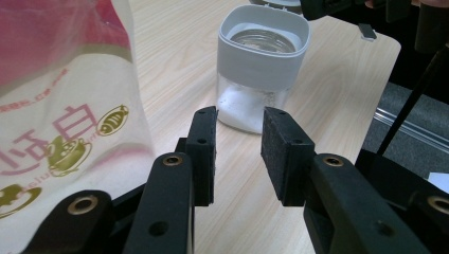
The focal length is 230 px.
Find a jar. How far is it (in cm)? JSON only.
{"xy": [259, 58], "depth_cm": 17.9}
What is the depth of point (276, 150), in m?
0.093
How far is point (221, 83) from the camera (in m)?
0.223
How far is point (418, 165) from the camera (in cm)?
97.6
